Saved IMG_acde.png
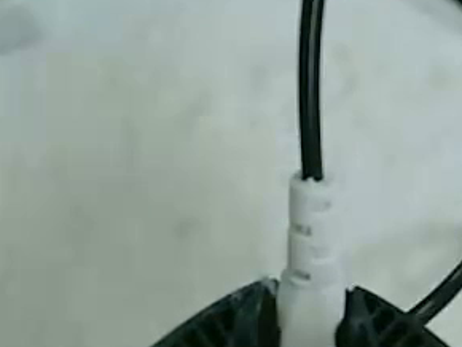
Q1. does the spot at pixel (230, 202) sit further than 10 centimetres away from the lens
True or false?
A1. True.

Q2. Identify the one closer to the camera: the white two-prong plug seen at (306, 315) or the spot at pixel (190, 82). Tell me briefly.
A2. Going with the white two-prong plug seen at (306, 315).

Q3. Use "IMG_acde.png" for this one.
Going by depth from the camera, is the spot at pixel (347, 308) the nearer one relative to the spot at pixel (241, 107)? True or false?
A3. True.

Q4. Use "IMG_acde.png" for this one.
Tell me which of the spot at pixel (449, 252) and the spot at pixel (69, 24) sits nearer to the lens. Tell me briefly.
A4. That's the spot at pixel (449, 252).

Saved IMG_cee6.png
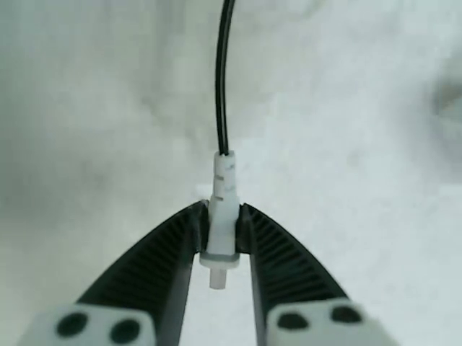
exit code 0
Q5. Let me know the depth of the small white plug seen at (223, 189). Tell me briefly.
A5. The depth is 13.1 centimetres.

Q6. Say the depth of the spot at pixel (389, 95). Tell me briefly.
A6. I'd estimate 13.2 centimetres.

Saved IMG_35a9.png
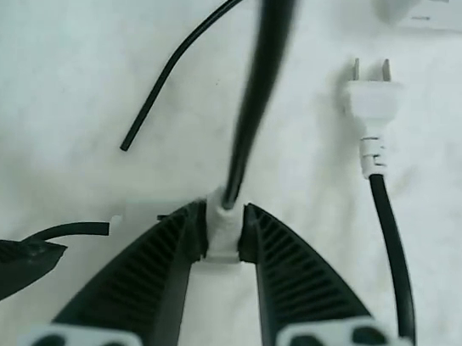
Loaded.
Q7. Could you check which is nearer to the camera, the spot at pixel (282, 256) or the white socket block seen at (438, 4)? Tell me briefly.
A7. The closer one is the spot at pixel (282, 256).

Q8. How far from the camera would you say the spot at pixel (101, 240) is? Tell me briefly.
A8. Looks like 15.2 centimetres.

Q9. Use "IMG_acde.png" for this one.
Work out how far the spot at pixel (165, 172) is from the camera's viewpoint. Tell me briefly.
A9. 23.3 centimetres from the camera.

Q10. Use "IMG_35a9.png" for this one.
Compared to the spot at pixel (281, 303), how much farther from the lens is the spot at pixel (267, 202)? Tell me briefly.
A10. It's 5.6 centimetres farther away.

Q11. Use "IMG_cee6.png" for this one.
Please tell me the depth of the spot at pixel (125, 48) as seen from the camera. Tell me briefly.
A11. Maybe 12.4 centimetres.

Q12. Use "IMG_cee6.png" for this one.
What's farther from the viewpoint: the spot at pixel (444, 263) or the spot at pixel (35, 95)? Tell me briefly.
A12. The spot at pixel (444, 263) is farther.

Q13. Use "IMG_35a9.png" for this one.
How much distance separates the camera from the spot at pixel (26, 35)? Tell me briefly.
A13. 16.2 centimetres or so.

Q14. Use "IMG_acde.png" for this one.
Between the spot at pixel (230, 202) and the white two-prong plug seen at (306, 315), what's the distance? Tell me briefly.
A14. About 9.7 centimetres.

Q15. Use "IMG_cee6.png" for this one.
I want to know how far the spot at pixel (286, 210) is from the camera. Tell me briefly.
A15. Estimated at 16.0 centimetres.

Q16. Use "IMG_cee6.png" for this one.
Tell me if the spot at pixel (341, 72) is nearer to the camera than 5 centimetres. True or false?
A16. False.

